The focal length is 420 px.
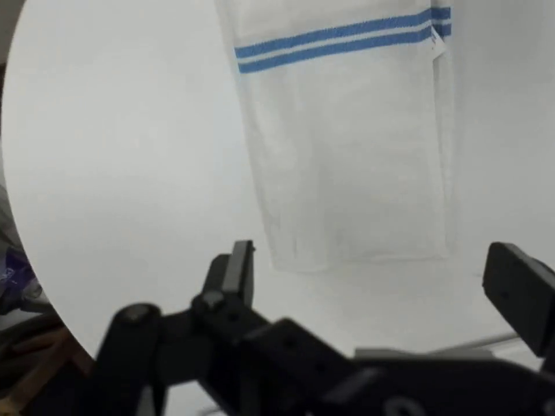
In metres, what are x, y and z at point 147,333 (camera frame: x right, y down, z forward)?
(-0.030, 0.029, 0.099)

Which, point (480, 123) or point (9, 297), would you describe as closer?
point (480, 123)

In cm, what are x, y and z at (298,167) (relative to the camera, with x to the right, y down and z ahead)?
(2.3, -4.6, 47.4)

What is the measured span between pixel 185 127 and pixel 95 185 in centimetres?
15.2

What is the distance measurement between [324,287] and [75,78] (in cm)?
38.2

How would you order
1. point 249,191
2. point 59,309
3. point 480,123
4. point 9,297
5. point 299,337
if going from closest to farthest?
point 299,337 → point 480,123 → point 249,191 → point 59,309 → point 9,297

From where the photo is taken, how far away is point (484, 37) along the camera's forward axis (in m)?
0.383

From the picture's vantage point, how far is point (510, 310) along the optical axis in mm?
143

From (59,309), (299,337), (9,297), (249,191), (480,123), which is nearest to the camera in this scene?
(299,337)

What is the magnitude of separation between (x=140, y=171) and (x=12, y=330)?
73.8 cm

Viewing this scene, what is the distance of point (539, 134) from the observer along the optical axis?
409mm

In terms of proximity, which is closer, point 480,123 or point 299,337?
point 299,337

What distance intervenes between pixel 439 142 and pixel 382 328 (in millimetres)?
255

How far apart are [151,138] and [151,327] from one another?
429mm

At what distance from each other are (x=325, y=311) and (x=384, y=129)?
25.2cm

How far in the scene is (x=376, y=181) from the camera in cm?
46.1

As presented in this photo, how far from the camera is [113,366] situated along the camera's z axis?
0.289 ft

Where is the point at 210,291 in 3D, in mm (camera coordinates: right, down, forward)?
(-18, 23, 117)

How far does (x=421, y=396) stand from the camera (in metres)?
0.077

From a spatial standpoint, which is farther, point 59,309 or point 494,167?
point 59,309

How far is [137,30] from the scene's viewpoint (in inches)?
17.58

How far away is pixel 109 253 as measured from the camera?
590 mm

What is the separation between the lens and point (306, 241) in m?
0.509
